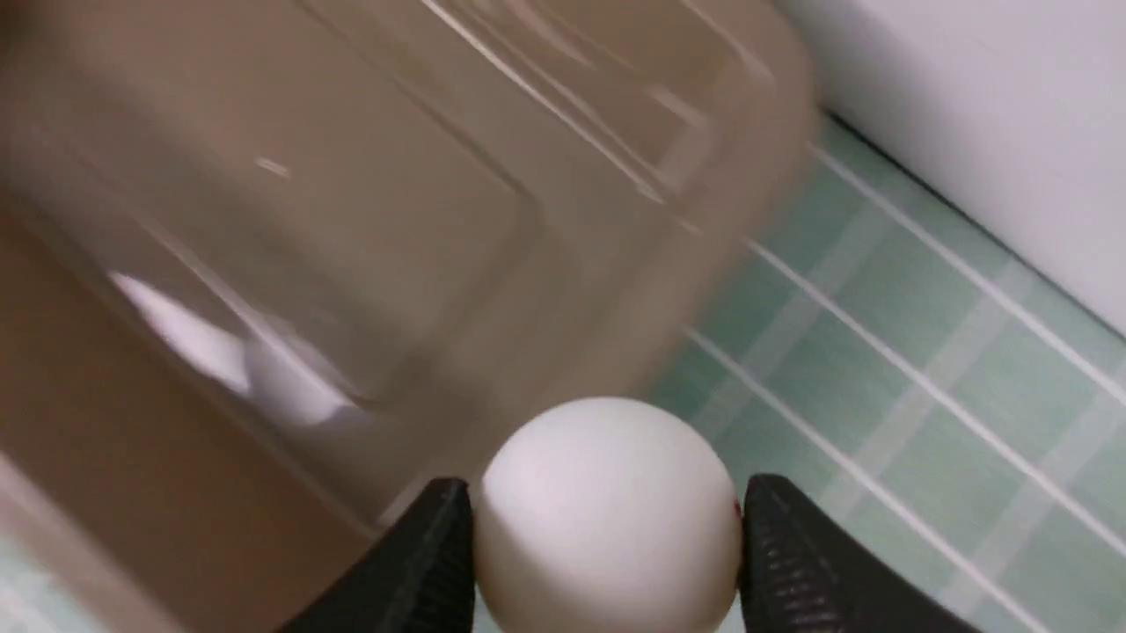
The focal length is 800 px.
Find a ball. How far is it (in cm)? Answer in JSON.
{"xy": [608, 530], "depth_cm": 10.1}
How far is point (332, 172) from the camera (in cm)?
28.9
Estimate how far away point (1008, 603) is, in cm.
26.2
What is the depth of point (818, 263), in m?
0.28
